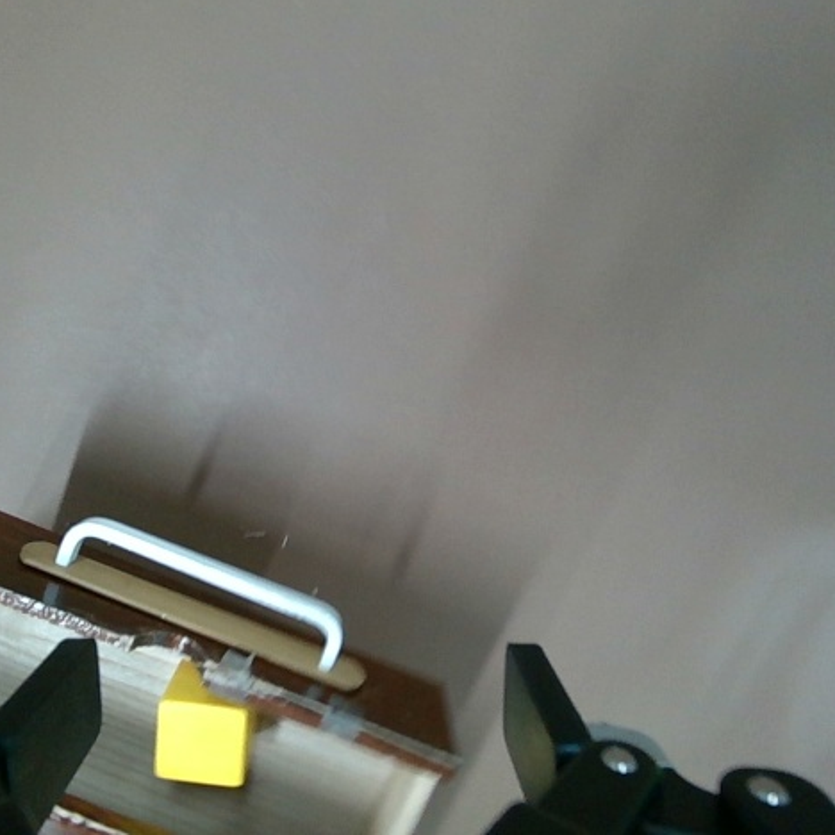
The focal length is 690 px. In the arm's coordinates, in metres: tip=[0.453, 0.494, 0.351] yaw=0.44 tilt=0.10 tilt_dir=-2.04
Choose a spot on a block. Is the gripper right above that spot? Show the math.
Block: pixel (204, 730)
Going straight down, the gripper lands at: (374, 402)
Error right in the image ≈ -0.088 m
Error up in the image ≈ -0.156 m
Image right, in the arm's axes = (cos(yaw), sin(yaw)) = (cos(0.44), sin(0.44)) = (0.905, 0.426)
Image up, in the arm's axes = (-sin(yaw), cos(yaw)) = (-0.426, 0.905)
Move = error right × image right + error up × image up = -0.088 × (0.905, 0.426) + (-0.156) × (-0.426, 0.905) = (-0.013, -0.179) m
Target = tip + move = (0.453, 0.494) + (-0.013, -0.179) = (0.440, 0.315) m
Length of the move = √((-0.013)² + (-0.179)²) = 0.179 m
Lined up (within 0.02 m)? 0.179 ≥ 0.02, so no
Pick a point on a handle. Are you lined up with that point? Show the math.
Handle: pixel (207, 577)
Going straight down, the gripper lands at: (374, 402)
Error right in the image ≈ -0.086 m
Error up in the image ≈ -0.072 m
Image right, in the arm's axes = (cos(yaw), sin(yaw)) = (cos(0.44), sin(0.44)) = (0.905, 0.426)
Image up, in the arm's axes = (-sin(yaw), cos(yaw)) = (-0.426, 0.905)
Move = error right × image right + error up × image up = -0.086 × (0.905, 0.426) + (-0.072) × (-0.426, 0.905) = (-0.047, -0.102) m
Target = tip + move = (0.453, 0.494) + (-0.047, -0.102) = (0.406, 0.392) m
Length of the move = √((-0.047)² + (-0.102)²) = 0.112 m
Lined up (within 0.02 m)? 0.112 ≥ 0.02, so no
